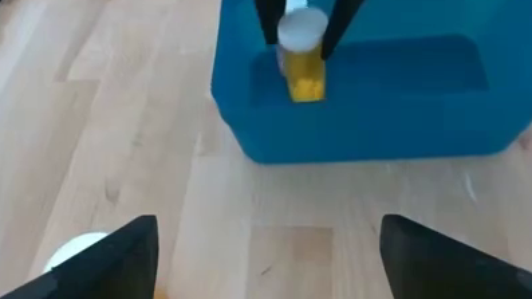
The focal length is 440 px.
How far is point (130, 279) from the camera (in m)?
0.086
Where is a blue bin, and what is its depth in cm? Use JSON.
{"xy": [453, 62], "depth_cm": 30.5}
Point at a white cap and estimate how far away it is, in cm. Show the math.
Location: (302, 24)
Edge pixels: (278, 30), (324, 30)
Size in pixels = 324 − 278 = 46 px
True size ≈ 2.4 cm
Depth = focal length × true size ÷ size in pixels = 440 × 2.4 ÷ 46 = 23.0 cm
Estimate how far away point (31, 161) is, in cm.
32.7
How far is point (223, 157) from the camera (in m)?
0.298
